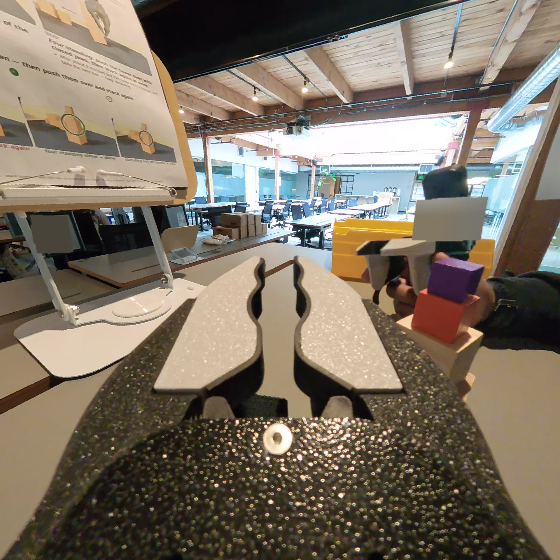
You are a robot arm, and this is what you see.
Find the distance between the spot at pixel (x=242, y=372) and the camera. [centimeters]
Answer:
The camera is 6.8 centimeters from the spot at pixel (x=242, y=372).
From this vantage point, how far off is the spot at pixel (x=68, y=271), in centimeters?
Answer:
The camera is 174.4 centimeters from the spot at pixel (x=68, y=271).
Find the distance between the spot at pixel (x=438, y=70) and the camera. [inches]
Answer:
Depth: 168.5 inches.
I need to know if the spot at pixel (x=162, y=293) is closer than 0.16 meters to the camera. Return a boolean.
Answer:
false
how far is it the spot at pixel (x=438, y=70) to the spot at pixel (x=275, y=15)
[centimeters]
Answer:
392.8 centimeters or so.
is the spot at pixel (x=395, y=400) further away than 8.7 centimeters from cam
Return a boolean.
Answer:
false
